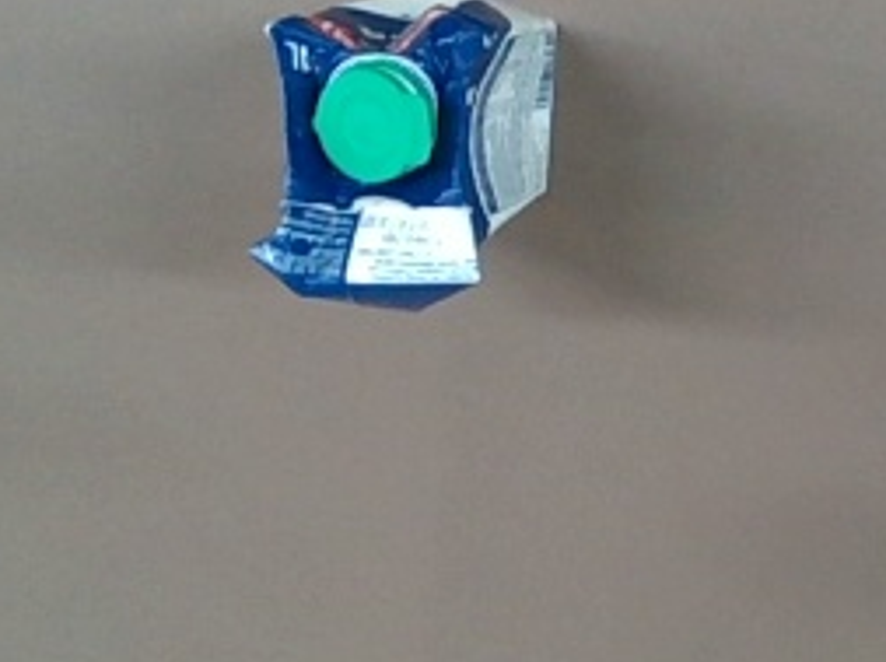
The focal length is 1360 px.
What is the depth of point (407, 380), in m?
0.58
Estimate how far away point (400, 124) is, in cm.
35.6
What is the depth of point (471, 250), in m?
0.37
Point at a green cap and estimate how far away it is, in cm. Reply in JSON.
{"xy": [372, 120], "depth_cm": 35.8}
